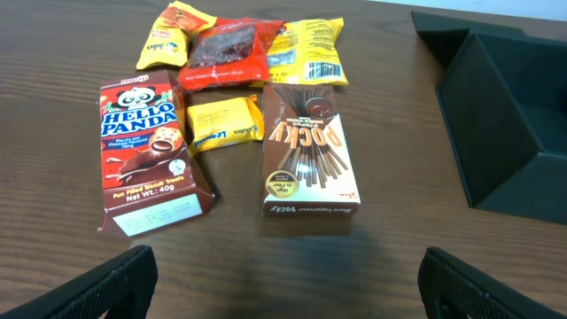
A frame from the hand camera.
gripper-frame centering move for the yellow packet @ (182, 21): left: 0.132 m, up: 0.070 m
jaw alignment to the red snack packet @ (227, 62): left: 0.063 m, up: 0.030 m
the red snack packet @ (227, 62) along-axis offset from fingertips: 0.252 m
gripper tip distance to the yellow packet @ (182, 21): 0.365 m
